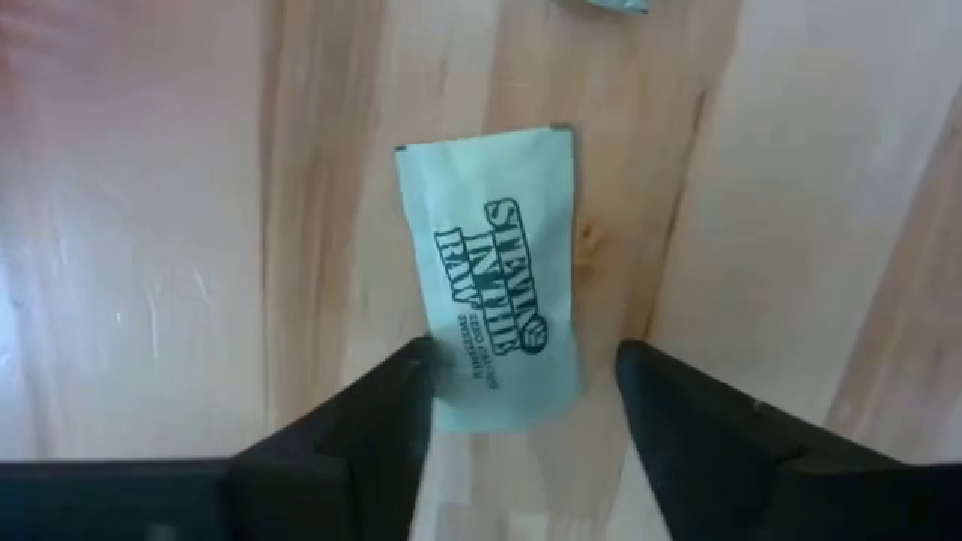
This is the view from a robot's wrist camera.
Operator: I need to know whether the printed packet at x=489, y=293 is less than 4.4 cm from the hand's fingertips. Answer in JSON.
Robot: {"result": true}
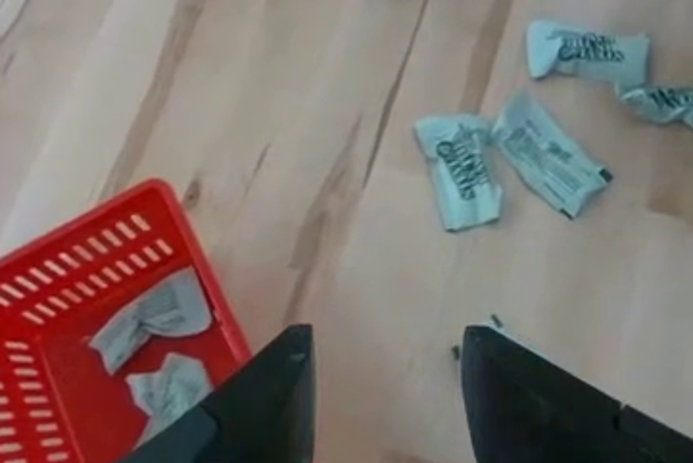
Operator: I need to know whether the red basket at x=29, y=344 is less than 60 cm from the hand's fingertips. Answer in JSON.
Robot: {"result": true}
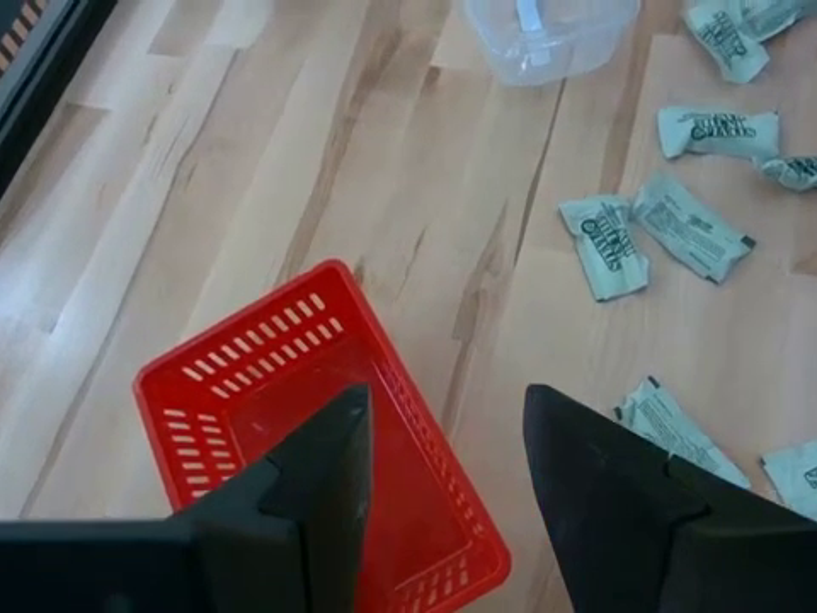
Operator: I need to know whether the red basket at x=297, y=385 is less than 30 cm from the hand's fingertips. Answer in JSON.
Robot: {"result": true}
